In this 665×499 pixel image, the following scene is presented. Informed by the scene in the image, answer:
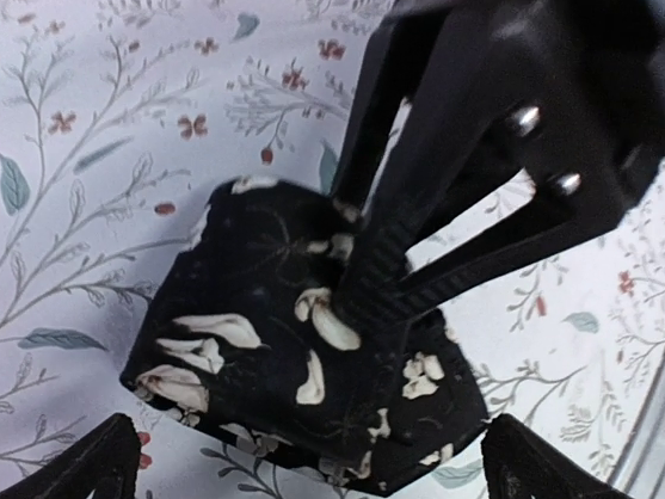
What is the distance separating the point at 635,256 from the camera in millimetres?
222

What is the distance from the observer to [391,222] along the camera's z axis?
0.086m

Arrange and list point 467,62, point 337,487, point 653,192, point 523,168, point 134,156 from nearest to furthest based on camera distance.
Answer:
point 467,62 < point 523,168 < point 337,487 < point 134,156 < point 653,192

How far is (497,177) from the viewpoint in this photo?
12.4 cm

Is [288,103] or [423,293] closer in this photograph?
[423,293]

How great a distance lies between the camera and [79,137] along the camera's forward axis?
0.149 meters

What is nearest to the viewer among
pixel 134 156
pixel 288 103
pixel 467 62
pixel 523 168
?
pixel 467 62

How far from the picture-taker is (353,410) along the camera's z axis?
9.0 cm

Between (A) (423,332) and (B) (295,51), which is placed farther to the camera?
(B) (295,51)

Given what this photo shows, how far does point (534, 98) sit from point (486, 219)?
130 millimetres

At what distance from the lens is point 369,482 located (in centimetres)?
12.6

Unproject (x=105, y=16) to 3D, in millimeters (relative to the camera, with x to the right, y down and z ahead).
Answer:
(-126, -131, 177)

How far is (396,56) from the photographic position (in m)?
0.102

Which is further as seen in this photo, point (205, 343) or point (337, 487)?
point (337, 487)

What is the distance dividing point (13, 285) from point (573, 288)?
260 millimetres

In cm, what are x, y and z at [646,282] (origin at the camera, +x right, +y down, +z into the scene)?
(21.0, 2.4, 21.7)

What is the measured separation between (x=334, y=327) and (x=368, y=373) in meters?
0.015

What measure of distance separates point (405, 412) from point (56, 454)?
12.4cm

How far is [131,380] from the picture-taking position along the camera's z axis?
0.254ft

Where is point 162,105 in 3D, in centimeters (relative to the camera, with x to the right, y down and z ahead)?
(-7.6, -6.5, 16.6)

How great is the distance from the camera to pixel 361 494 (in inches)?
5.12

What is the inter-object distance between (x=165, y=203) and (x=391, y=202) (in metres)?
0.102

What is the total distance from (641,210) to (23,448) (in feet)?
1.247
